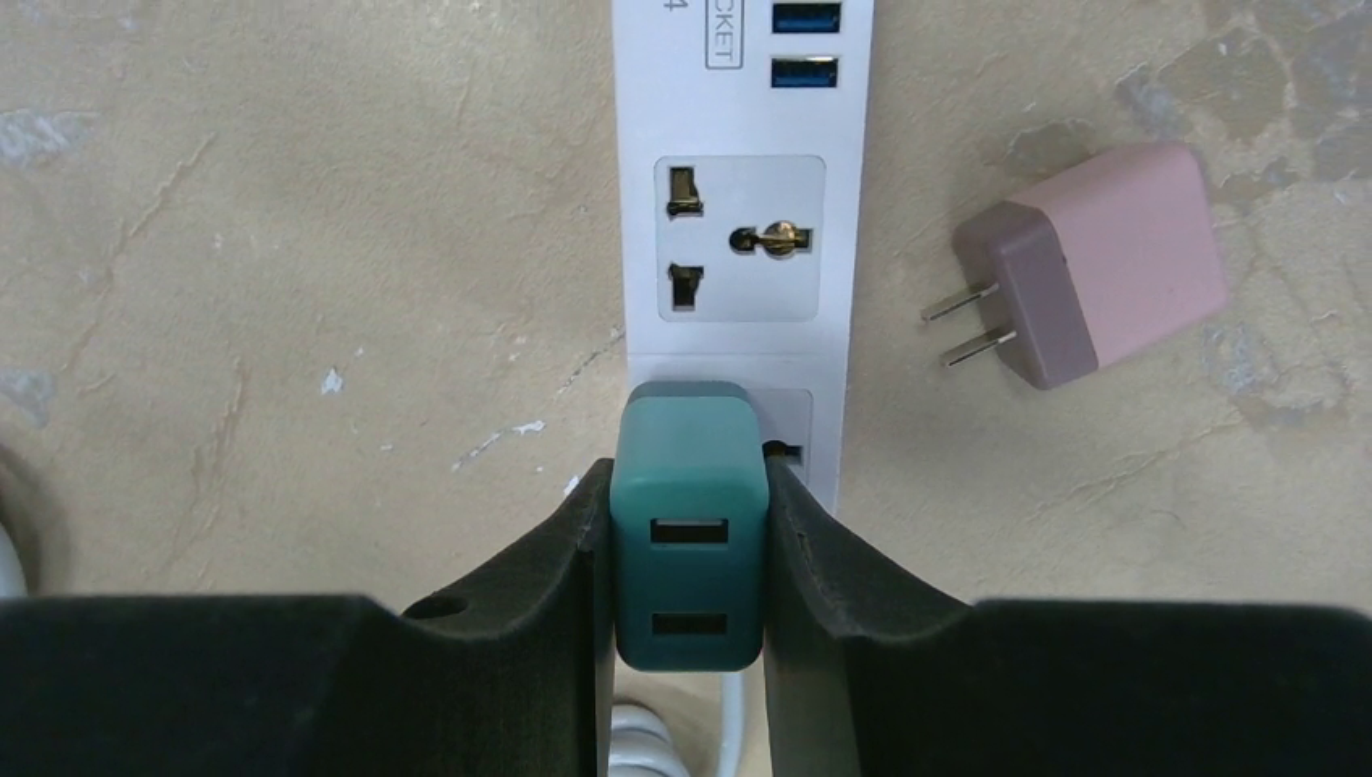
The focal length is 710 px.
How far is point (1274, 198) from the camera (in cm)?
15.3
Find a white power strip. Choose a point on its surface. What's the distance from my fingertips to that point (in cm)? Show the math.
Where the fingertips would meet: at (691, 471), depth ≈ 15.0 cm
White power strip: at (740, 81), depth ≈ 11.8 cm
Ahead = object depth − fingertip depth = 11.8 − 15.0 = -3.2 cm
Right of the fingertips ≈ 0.9 cm
Down from the fingertips ≈ -6.9 cm
Straight-line distance = √(ahead² + right² + down²) = √((-3.2)² + 0.9² + (-6.9)²) = 7.7 cm
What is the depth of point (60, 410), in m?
0.174
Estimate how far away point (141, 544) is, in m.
0.191
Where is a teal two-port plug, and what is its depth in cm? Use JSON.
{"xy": [688, 481], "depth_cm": 11.2}
